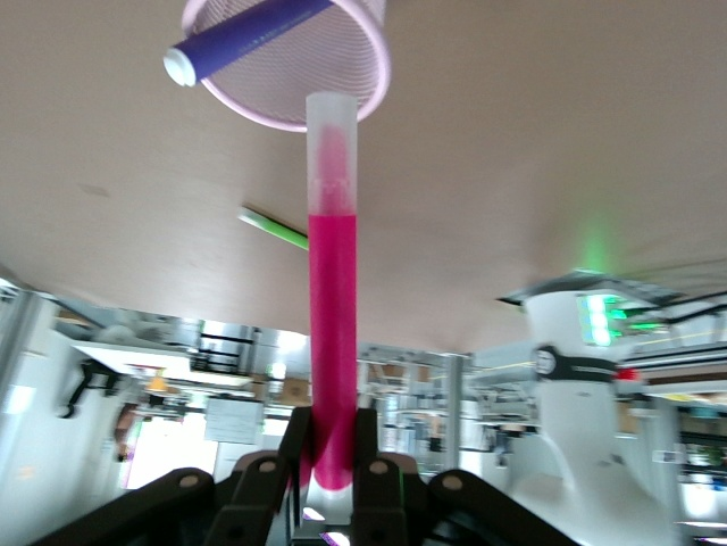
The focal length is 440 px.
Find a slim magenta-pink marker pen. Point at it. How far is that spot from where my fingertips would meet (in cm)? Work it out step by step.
Where the fingertips would meet: at (337, 435), depth ≈ 16.4 cm
Slim magenta-pink marker pen: at (333, 286), depth ≈ 13.4 cm
Forward = object depth − fingertip depth = 13.4 − 16.4 = -3.0 cm
Right of the fingertips ≈ 0.1 cm
Down from the fingertips ≈ -5.6 cm
Straight-line distance = √(forward² + right² + down²) = √((-3.0)² + 0.1² + (-5.6)²) = 6.4 cm
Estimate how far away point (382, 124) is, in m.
0.37
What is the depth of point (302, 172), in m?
0.45
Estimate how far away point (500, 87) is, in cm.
32.0
